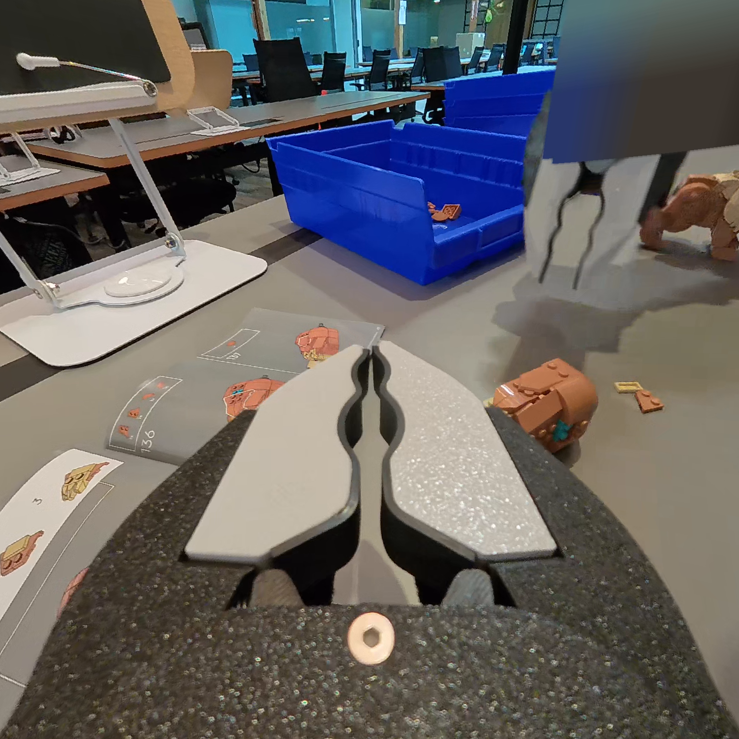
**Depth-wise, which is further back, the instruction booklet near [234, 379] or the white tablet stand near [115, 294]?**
The white tablet stand.

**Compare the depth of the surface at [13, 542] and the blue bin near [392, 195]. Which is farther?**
The blue bin near [392, 195].

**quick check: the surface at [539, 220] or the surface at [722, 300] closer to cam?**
The surface at [539, 220].

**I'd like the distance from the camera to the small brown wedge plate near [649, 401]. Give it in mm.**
251 millimetres.

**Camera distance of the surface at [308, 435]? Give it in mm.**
87 millimetres.

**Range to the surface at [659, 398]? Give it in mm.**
258 millimetres.

